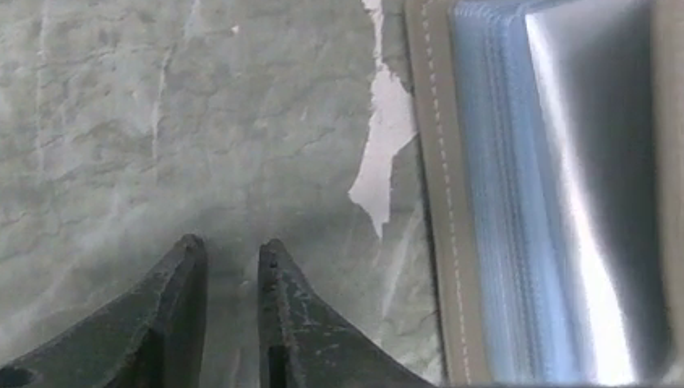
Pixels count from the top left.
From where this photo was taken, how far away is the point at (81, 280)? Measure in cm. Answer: Estimated at 14.2 centimeters.
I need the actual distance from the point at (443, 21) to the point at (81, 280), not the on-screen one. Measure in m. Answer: My estimate is 0.099 meters.
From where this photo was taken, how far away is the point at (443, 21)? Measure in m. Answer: Somewhere near 0.164 meters.
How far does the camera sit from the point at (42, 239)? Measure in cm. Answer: 13.7 centimeters from the camera.
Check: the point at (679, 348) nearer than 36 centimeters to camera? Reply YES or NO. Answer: YES
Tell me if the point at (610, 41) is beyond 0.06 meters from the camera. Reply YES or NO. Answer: YES
